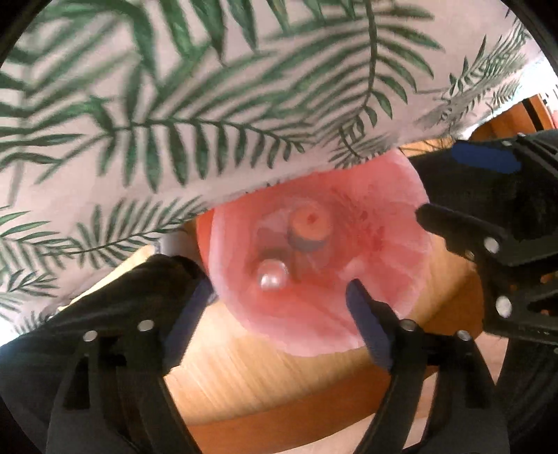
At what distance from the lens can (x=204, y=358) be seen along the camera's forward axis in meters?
0.51

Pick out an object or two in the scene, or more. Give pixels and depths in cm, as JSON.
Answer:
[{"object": "pink bag", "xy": [377, 279], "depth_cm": 32.8}, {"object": "wooden floor", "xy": [262, 370], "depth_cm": 51.1}]

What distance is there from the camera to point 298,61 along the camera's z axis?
0.201 feet

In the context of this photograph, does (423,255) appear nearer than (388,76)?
No

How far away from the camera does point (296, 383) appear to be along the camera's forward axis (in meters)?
0.51

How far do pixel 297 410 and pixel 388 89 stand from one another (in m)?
0.69

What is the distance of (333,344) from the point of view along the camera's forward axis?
239 mm

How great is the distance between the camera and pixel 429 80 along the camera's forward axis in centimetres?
7.4

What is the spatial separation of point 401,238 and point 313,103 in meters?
0.29

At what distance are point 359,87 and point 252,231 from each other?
13.82 inches

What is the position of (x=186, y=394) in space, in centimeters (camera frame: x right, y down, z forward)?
(-29.0, 52.8, 48.8)

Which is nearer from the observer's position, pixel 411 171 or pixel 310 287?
pixel 411 171

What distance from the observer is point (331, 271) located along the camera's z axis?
0.46 meters

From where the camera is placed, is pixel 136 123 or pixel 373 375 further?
pixel 373 375

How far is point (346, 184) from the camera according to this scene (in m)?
0.41

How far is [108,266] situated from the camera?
12.8 cm

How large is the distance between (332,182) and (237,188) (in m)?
0.32

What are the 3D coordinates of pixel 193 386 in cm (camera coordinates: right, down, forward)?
(-25.9, 48.7, 49.3)
